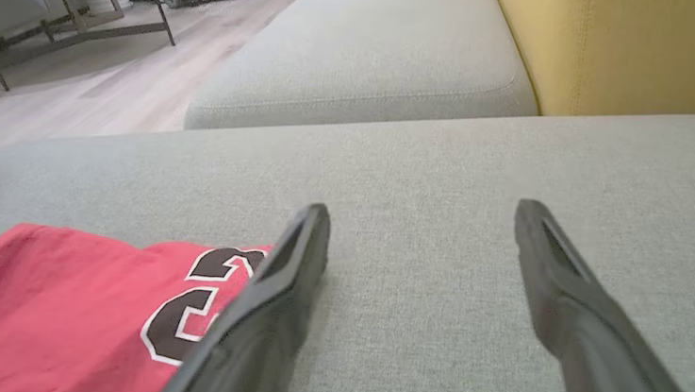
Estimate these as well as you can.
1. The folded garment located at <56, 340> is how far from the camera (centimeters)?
27.2 cm
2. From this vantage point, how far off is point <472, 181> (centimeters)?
37.8 cm
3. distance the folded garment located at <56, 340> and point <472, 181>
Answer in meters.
0.294 m
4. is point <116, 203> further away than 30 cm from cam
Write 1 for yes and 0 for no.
1
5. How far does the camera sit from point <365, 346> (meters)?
0.271 m
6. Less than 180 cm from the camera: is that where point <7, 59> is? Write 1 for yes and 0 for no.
0
